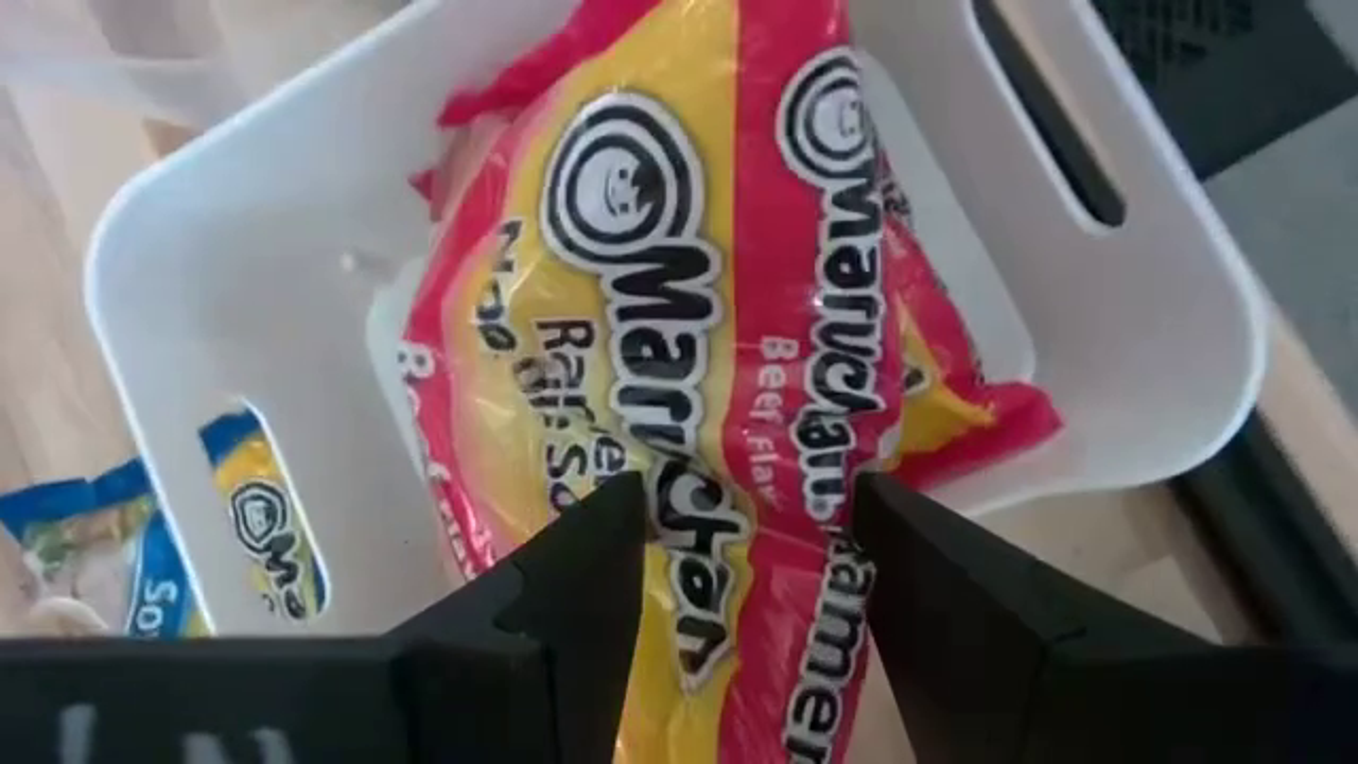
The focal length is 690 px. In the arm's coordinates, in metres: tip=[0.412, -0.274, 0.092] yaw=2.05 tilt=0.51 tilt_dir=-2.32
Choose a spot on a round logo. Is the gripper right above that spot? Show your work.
Round logo: pixel (624, 177)
Where the gripper would land: (751, 505)
Gap right in the image ≈ -0.017 m
Gap up in the image ≈ 0.047 m
Image right, in the arm's axes = (cos(yaw), sin(yaw)) = (cos(2.05), sin(2.05)) = (-0.461, 0.887)
Image up, in the arm's axes = (-sin(yaw), cos(yaw)) = (-0.887, -0.461)
Move = gap right · image right + gap up · image up = -0.017 · (-0.461, 0.887) + 0.047 · (-0.887, -0.461) = (-0.034, -0.037) m
Goal = tip + move = (0.412, -0.274) + (-0.034, -0.037) = (0.378, -0.311) m
Distance to move = √((-0.034)² + (-0.037)²) = 0.050 m
Lined up (within 0.02 m)? 0.050 ≥ 0.02, so no
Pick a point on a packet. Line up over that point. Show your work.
Packet: pixel (652, 336)
Where the gripper would land: (751, 505)
Gap right in the image ≈ -0.013 m
Gap up in the image ≈ 0.025 m
Image right, in the arm's axes = (cos(yaw), sin(yaw)) = (cos(2.05), sin(2.05)) = (-0.461, 0.887)
Image up, in the arm's axes = (-sin(yaw), cos(yaw)) = (-0.887, -0.461)
Move = gap right · image right + gap up · image up = -0.013 · (-0.461, 0.887) + 0.025 · (-0.887, -0.461) = (-0.016, -0.023) m
Goal = tip + move = (0.412, -0.274) + (-0.016, -0.023) = (0.396, -0.297) m
Distance to move = √((-0.016)² + (-0.023)²) = 0.028 m
Lined up to begin with (within 0.02 m)? 0.028 ≥ 0.02, so no
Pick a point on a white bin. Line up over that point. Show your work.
White bin: pixel (228, 293)
Where the gripper would land: (751, 505)
Gap right in the image ≈ -0.138 m
Gap up in the image ≈ 0.049 m
Image right, in the arm's axes = (cos(yaw), sin(yaw)) = (cos(2.05), sin(2.05)) = (-0.461, 0.887)
Image up, in the arm's axes = (-sin(yaw), cos(yaw)) = (-0.887, -0.461)
Move = gap right · image right + gap up · image up = -0.138 · (-0.461, 0.887) + 0.049 · (-0.887, -0.461) = (0.020, -0.145) m
Goal = tip + move = (0.412, -0.274) + (0.020, -0.145) = (0.432, -0.419) m
Distance to move = √(0.020² + (-0.145)²) = 0.146 m
Lined up to begin with (within 0.02 m)? 0.146 ≥ 0.02, so no
